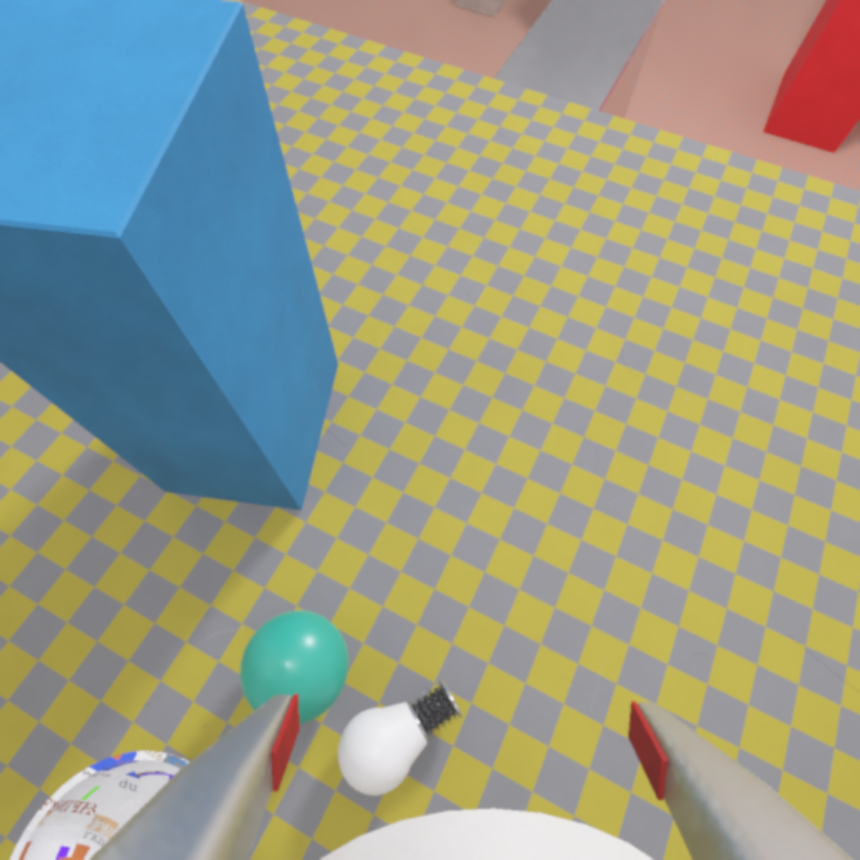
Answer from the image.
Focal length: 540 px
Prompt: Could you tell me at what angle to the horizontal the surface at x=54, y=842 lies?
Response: ~57 deg

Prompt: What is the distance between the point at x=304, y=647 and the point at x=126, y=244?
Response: ~154 millimeters

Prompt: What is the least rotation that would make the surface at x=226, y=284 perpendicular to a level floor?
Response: ~0 deg

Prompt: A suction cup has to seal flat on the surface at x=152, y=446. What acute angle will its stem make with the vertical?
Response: ~90 deg

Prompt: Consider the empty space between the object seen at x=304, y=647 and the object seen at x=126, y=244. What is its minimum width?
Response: ~52 millimeters

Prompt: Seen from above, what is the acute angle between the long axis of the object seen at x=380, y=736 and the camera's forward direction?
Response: ~58 deg

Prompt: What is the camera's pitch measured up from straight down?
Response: ~26 deg

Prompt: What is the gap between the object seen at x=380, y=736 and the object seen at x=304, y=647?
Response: ~9 millimeters

